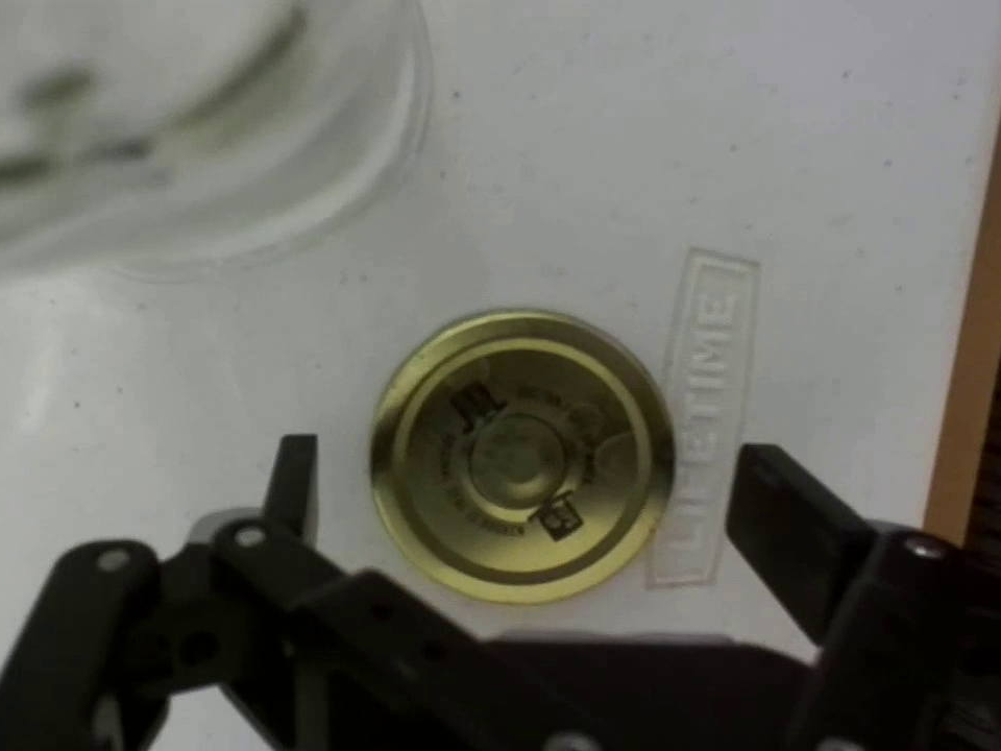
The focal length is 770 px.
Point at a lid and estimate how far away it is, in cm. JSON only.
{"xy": [519, 543], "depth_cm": 17.2}
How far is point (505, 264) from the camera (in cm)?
16.7
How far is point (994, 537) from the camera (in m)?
0.239
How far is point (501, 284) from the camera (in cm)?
16.8
